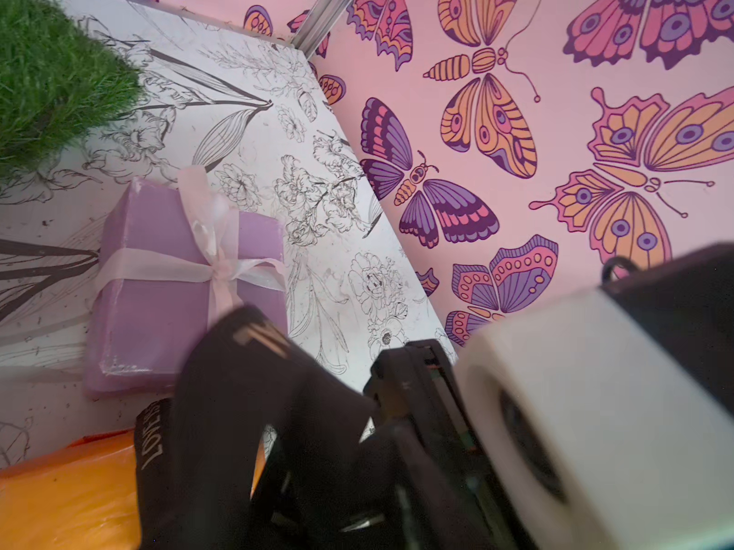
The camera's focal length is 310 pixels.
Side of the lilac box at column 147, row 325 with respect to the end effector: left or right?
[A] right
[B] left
[B] left
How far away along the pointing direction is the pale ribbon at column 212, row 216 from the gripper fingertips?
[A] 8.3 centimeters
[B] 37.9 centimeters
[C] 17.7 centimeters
[C] 17.7 centimeters
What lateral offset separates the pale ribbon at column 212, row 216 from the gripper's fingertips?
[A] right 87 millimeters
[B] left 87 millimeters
[B] left 87 millimeters
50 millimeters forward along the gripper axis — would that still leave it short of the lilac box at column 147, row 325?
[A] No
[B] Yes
[B] Yes
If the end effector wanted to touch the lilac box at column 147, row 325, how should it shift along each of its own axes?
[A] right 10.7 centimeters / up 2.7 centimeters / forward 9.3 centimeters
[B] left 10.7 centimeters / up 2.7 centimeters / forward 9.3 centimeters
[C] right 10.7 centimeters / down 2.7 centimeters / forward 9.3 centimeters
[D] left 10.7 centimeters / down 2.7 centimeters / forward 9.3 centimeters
[D] left 10.7 centimeters / down 2.7 centimeters / forward 9.3 centimeters
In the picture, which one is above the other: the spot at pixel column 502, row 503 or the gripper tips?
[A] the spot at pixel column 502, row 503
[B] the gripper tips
[B] the gripper tips
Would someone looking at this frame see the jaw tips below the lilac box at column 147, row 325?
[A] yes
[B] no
[A] yes
